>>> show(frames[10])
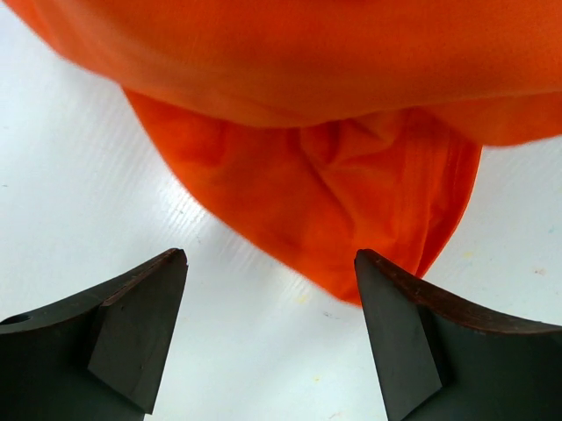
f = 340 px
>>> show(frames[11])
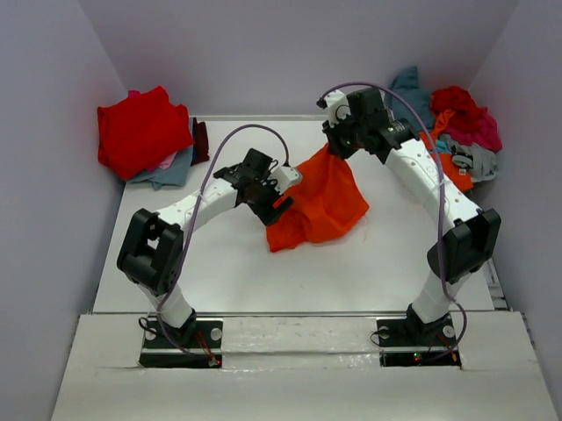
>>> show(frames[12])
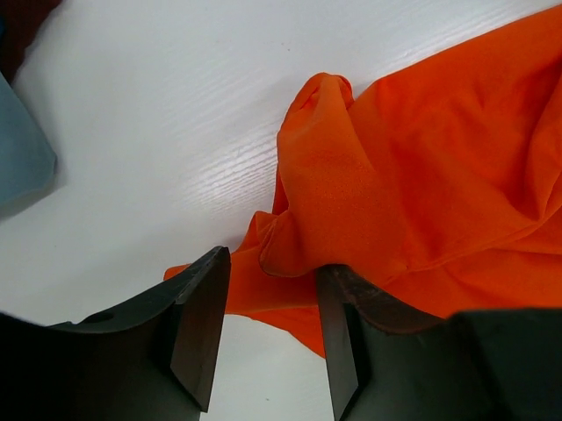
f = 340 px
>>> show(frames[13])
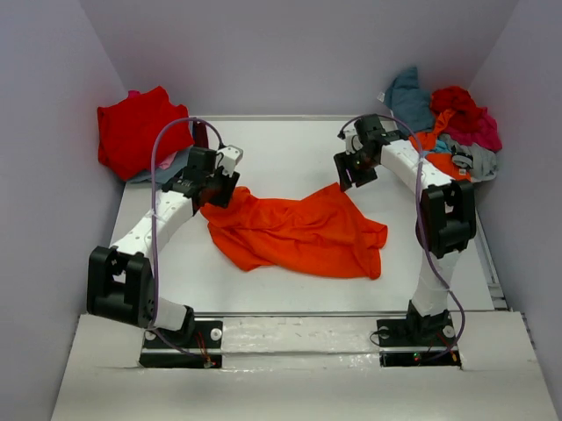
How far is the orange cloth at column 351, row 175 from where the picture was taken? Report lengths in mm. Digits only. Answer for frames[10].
189
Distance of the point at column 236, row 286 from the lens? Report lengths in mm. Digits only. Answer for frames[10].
220
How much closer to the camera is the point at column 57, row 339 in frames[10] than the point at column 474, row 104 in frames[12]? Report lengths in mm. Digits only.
156
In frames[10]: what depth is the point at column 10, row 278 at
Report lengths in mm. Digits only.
223
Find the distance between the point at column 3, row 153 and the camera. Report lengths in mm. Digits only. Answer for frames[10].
194
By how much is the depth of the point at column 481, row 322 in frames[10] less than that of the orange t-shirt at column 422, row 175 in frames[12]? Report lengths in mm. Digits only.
161
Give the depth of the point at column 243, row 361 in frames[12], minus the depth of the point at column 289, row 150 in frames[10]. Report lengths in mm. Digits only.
94
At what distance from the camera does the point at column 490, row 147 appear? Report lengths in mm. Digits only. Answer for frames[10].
186
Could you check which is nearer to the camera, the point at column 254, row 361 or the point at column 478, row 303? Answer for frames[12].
point at column 478, row 303
